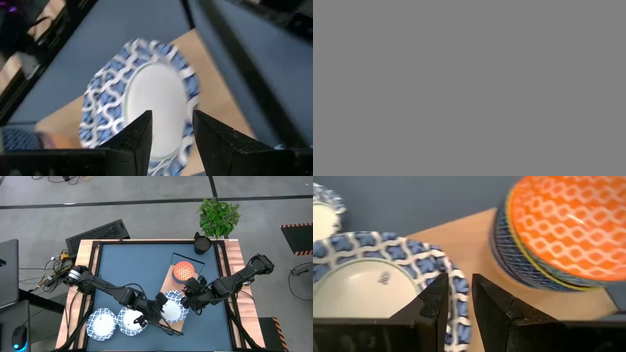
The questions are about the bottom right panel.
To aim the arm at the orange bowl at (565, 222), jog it 12 cm to the right and 1 cm up.
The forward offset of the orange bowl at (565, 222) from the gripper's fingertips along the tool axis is 10 cm.
